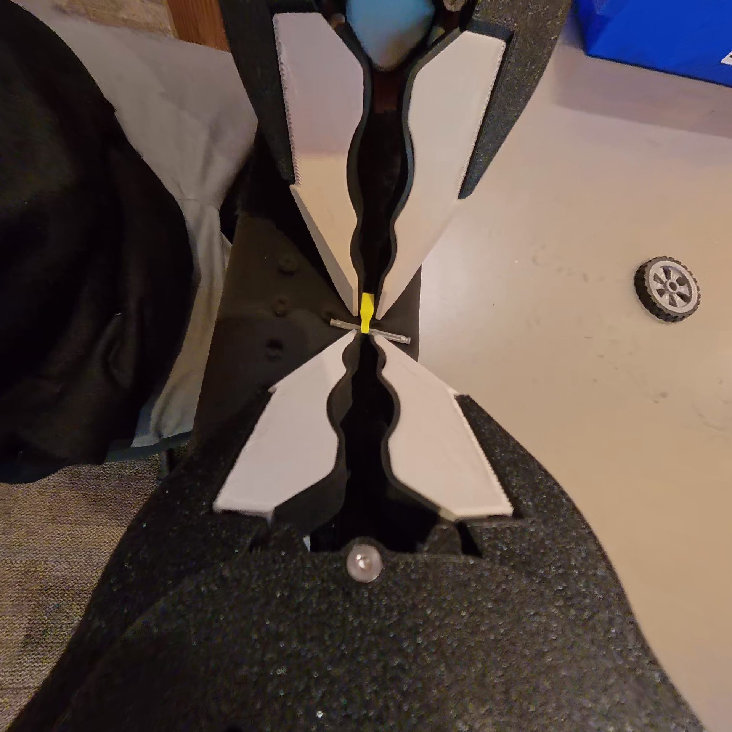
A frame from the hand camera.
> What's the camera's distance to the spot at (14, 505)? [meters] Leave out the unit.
0.763
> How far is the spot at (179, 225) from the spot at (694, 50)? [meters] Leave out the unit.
0.457
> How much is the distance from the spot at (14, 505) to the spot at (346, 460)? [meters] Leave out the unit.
1.110
